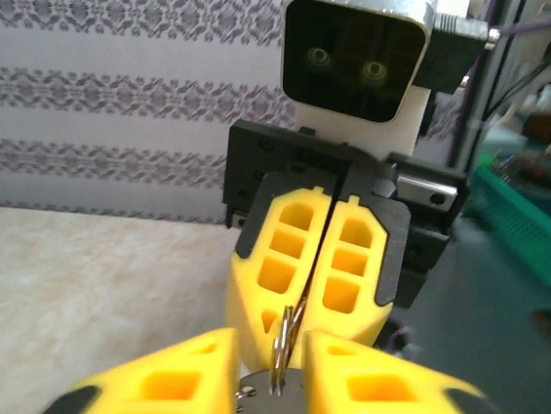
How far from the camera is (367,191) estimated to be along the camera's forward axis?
0.459 ft

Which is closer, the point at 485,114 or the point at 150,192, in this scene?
the point at 485,114

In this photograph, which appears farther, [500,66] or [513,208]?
[513,208]

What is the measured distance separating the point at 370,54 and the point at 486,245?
0.702 m

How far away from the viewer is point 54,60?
2.097 ft

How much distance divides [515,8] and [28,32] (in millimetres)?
770

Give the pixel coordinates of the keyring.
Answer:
(281,347)

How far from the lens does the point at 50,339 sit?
0.444m

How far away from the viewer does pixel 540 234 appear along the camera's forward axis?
2.013 feet

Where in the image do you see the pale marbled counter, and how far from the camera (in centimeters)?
(60, 282), 53.1 centimeters

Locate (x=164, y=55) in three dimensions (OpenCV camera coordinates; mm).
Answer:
(-184, -251, 630)

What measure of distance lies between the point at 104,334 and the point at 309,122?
1.359ft

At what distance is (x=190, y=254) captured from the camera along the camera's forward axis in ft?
2.020

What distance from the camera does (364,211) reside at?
13.5 cm

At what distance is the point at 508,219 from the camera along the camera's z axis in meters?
0.695

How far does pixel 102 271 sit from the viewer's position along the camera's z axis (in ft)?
1.835

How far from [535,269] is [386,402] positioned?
70.8 cm

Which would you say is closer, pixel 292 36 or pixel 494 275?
pixel 292 36

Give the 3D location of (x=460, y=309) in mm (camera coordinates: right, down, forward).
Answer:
(265, 146, 549)
